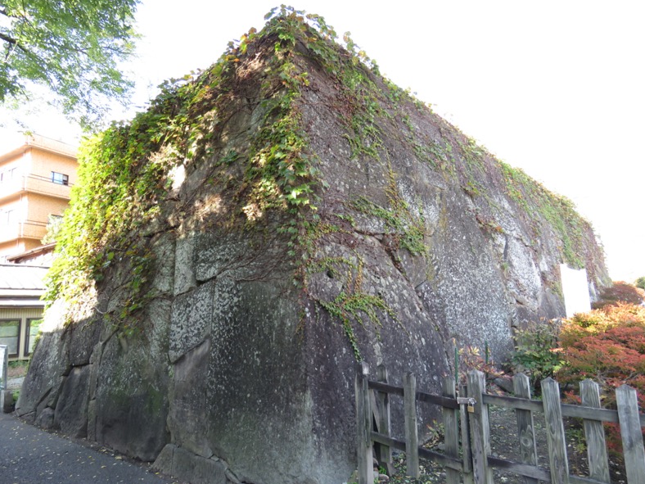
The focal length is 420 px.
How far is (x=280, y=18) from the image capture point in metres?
5.67

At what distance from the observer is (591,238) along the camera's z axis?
1849 centimetres

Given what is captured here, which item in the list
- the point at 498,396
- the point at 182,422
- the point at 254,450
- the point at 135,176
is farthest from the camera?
the point at 135,176

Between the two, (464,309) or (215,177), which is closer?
(215,177)

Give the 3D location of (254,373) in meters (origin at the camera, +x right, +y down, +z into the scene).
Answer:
(-0.68, 1.33, 4.25)

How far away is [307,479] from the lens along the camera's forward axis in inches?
146

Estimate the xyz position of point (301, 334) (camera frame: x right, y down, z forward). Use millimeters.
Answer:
(-203, 897, 4091)

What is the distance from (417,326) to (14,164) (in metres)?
31.9

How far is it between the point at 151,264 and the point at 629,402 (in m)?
5.52

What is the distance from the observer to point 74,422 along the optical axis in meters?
6.23

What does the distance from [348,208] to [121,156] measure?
4531mm

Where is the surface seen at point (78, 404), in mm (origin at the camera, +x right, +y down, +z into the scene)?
(-3680, 2451, 6330)

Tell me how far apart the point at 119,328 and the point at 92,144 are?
4.18 meters

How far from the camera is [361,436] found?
3895 millimetres

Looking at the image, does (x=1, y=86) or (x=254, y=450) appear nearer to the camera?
(x=254, y=450)

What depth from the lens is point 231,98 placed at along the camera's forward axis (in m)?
5.82

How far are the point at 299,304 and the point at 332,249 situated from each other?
2.79 feet

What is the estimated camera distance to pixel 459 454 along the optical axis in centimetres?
347

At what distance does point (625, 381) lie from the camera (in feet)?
13.3

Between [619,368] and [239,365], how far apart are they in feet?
13.3

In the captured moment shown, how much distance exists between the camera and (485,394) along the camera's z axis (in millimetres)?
3295

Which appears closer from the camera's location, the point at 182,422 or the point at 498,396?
the point at 498,396

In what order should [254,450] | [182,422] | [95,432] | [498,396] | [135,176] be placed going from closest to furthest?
[498,396]
[254,450]
[182,422]
[95,432]
[135,176]
